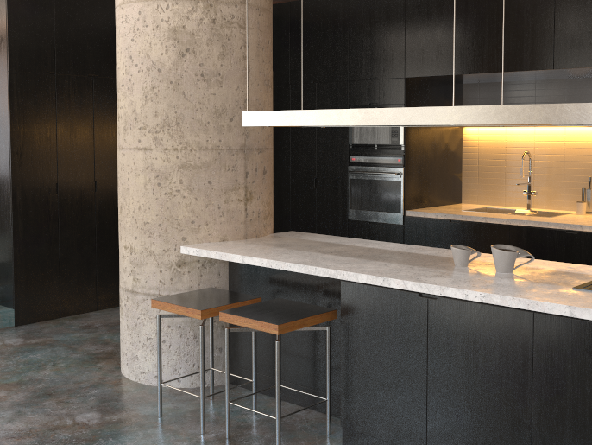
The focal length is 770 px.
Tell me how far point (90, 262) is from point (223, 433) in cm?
337

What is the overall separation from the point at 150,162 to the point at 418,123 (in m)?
1.96

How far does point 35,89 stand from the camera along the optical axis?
673 cm

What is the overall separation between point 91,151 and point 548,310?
506 centimetres

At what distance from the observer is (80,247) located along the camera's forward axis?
23.5 ft

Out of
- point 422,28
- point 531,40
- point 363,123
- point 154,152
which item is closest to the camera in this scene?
point 363,123

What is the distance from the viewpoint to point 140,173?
5062 mm

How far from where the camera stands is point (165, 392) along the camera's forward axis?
16.5ft

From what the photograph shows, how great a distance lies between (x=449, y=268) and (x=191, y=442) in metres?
1.67

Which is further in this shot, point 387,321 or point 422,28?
point 422,28

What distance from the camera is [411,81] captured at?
6972mm

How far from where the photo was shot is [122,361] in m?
5.43

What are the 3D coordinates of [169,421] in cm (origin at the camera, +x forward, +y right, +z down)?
(454, -72, 114)

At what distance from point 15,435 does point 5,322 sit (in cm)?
255

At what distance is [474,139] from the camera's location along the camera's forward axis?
7.59 m

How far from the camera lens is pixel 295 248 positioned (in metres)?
4.75

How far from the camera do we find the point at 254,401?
181 inches

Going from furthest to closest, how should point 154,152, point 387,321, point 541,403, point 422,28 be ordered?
point 422,28
point 154,152
point 387,321
point 541,403

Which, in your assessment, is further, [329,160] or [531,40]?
[329,160]

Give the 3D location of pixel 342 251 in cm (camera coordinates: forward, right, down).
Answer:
(463, 28, 17)

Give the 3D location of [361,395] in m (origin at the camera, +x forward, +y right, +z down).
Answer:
(3.94, 0.34, 0.88)

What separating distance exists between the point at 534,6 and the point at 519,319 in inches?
140

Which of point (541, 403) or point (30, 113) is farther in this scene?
point (30, 113)
